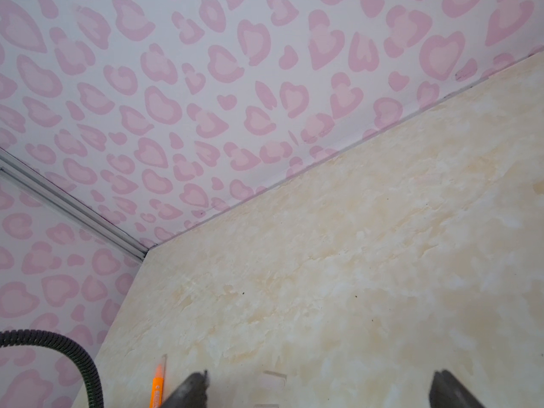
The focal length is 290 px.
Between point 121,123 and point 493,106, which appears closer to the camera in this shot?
point 493,106

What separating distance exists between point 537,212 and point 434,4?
342mm

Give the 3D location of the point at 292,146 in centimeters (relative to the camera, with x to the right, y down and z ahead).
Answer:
(5.0, -11.5, 63.6)

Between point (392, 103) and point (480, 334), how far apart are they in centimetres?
42.4

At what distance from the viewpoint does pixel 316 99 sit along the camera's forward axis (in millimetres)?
562

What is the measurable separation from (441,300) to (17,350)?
82.6cm

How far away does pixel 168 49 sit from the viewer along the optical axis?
55.6 cm

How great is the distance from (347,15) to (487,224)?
37.1 cm

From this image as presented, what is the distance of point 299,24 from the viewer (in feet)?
1.607

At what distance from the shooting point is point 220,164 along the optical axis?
69.7cm

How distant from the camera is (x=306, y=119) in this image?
0.591 meters

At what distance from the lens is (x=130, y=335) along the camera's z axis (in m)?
0.648

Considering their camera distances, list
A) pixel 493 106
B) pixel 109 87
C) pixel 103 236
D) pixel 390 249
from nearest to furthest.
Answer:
pixel 390 249 → pixel 493 106 → pixel 109 87 → pixel 103 236

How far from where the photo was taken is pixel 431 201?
1.203 feet

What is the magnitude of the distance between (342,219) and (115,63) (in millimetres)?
489

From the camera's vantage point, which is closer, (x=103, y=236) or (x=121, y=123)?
(x=121, y=123)

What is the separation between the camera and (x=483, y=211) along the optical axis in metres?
0.310

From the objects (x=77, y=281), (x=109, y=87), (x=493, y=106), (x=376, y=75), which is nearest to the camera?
(x=493, y=106)

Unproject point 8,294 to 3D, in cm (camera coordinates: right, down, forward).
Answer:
(-54.9, 18.3, 69.2)

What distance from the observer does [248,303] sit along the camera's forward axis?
0.474 meters

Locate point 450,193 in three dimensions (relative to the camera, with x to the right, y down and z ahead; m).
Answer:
(0.241, -0.013, 0.355)

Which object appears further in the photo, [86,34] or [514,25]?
[86,34]

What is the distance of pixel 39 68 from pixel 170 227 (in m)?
0.408
